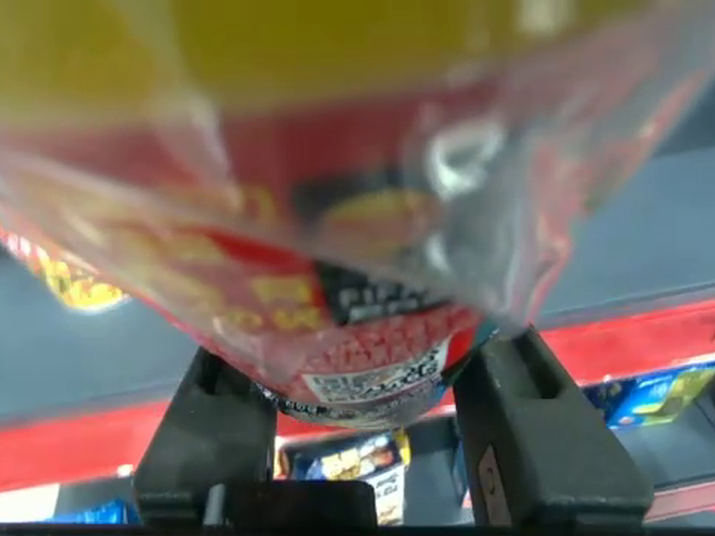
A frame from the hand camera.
The camera sees the spot at pixel x=173, y=453 at a depth of 7 cm.
In this image, the depth of the spot at pixel x=26, y=310 is roughly 30 cm.
The spot at pixel x=696, y=474 and the spot at pixel x=632, y=295 differ in depth, and the closer of them is the spot at pixel x=632, y=295.
